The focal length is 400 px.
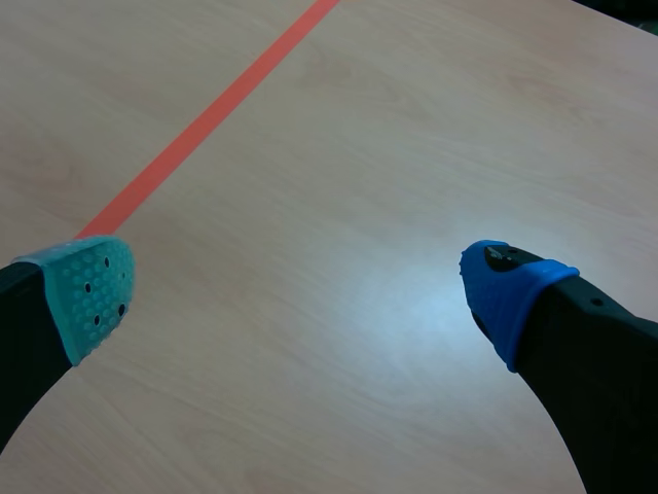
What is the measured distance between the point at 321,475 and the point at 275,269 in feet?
0.458

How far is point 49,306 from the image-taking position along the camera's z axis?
83mm

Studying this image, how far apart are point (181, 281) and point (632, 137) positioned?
450 mm

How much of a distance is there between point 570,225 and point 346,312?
0.701ft

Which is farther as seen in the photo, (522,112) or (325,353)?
(522,112)

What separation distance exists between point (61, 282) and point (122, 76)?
13.79 inches

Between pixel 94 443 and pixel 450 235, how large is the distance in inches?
11.23

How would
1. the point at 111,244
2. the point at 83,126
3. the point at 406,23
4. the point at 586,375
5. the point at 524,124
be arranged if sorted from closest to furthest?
the point at 586,375 → the point at 111,244 → the point at 83,126 → the point at 524,124 → the point at 406,23

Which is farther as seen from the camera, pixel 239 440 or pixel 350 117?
pixel 350 117

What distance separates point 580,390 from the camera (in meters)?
0.074

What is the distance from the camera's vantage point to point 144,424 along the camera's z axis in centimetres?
24.4

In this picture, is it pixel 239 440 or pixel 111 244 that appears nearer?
pixel 111 244

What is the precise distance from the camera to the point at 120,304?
10.4 centimetres

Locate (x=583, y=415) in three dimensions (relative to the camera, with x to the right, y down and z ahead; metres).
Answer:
(0.046, 0.032, 0.074)

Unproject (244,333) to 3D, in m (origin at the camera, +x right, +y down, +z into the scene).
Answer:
(-0.062, 0.061, 0.275)

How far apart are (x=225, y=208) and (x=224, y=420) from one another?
15.5 cm

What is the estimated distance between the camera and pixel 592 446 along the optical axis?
7.1 cm

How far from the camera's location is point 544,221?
34.6cm

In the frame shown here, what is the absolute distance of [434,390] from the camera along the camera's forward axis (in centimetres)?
27.3

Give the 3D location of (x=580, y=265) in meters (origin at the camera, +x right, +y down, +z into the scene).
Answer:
(0.203, 0.016, 0.330)

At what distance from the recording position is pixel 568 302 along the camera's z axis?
76 millimetres

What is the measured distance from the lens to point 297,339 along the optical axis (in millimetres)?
278

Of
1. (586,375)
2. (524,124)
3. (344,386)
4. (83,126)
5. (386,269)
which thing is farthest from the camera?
(524,124)
